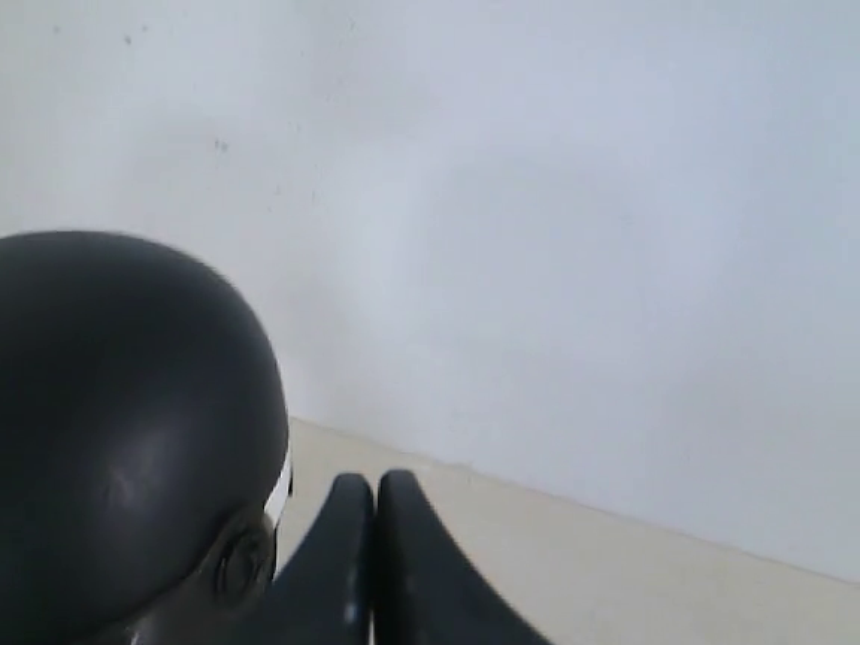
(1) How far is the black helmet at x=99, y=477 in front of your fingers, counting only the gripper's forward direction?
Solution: roughly 5.6 inches
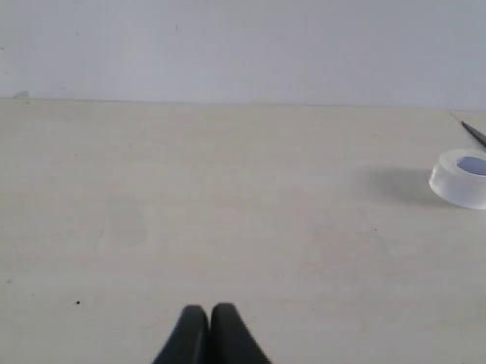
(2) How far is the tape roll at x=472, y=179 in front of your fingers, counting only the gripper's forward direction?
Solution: roughly 13.8 inches
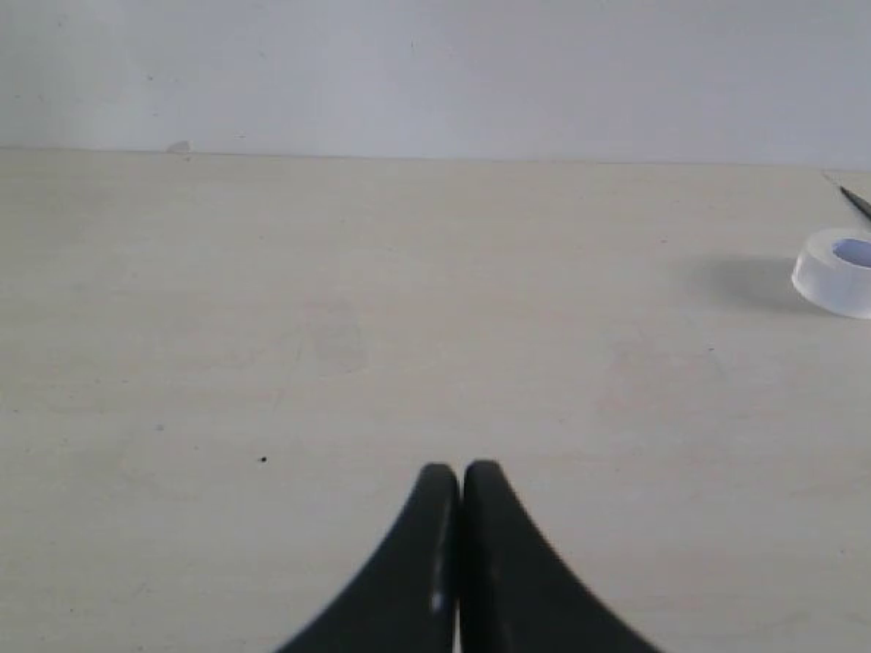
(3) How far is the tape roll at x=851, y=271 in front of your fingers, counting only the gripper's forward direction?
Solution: roughly 13.8 inches
